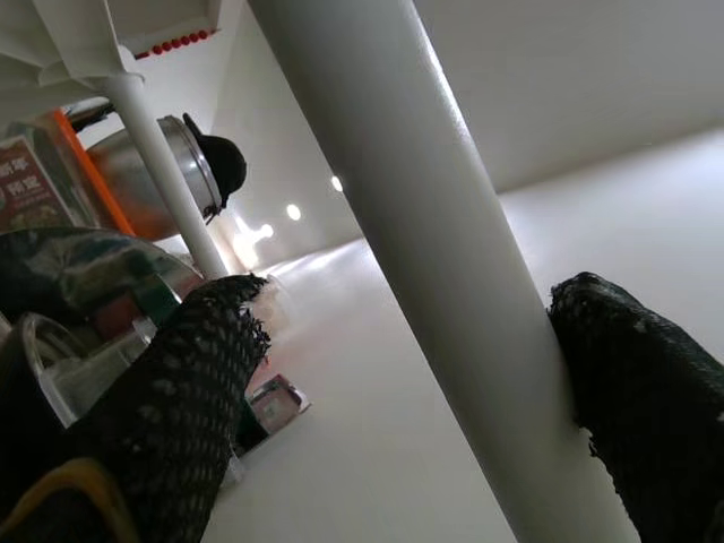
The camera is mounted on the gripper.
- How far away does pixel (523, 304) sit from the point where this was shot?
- 8.4 centimeters
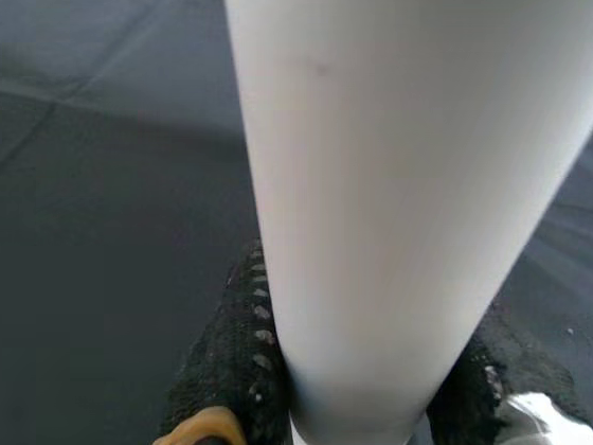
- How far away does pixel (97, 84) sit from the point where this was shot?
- 24.5 centimeters
